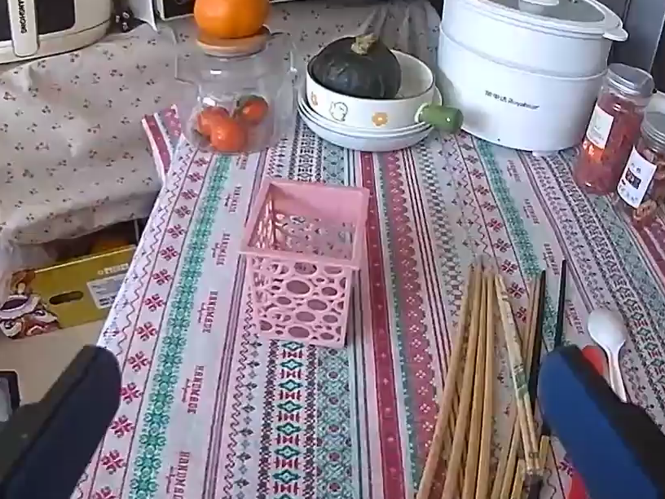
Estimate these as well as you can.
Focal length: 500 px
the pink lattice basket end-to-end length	11.6 cm.
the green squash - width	10.0 cm.
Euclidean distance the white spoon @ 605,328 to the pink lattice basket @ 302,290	25.7 cm.
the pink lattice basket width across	7.3 cm.
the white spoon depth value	36.6 cm.
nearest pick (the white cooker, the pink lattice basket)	The pink lattice basket.
